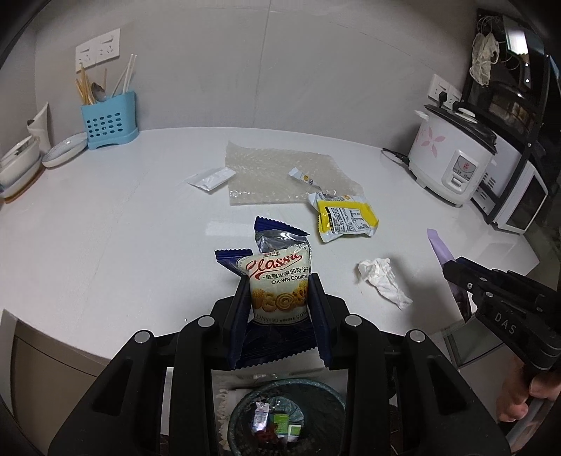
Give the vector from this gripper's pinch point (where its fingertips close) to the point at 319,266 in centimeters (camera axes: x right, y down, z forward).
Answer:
(4.7, 0.7, 11.2)

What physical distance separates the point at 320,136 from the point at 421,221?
1.182 feet

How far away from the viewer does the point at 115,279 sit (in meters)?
0.183

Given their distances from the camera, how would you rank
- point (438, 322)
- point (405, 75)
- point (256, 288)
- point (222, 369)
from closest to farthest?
1. point (222, 369)
2. point (256, 288)
3. point (438, 322)
4. point (405, 75)

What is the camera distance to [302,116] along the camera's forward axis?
0.514 m

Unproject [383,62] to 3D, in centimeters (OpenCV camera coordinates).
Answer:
(28.3, -45.0, 39.5)

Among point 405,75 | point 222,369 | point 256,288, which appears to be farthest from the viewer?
point 405,75

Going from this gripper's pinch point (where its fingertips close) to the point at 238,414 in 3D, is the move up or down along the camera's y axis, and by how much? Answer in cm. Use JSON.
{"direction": "down", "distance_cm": 10.7}

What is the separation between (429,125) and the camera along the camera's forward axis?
0.386 m

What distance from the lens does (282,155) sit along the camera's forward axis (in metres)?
0.411

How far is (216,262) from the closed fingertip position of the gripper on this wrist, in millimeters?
117

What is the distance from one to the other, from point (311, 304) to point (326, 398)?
0.108 meters

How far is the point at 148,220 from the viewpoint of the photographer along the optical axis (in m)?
0.251

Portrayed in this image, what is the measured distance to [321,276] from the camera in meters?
0.233

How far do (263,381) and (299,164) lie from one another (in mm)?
357

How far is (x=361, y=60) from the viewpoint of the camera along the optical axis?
396 millimetres

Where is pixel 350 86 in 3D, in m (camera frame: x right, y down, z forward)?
(0.190, -0.379, 0.452)

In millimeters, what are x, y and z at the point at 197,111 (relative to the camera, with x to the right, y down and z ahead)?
(-208, -305, 466)

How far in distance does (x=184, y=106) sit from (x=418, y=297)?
2.047ft

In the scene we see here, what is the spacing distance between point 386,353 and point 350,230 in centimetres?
21.8

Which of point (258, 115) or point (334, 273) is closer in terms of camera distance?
point (334, 273)

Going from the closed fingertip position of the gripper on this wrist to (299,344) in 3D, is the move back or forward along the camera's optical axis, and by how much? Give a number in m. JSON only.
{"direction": "back", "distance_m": 0.026}

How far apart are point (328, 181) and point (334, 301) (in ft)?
0.990

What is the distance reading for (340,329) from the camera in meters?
0.075

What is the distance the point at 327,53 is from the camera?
385 mm

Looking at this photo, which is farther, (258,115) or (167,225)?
(258,115)

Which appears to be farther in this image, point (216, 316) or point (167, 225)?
point (167, 225)
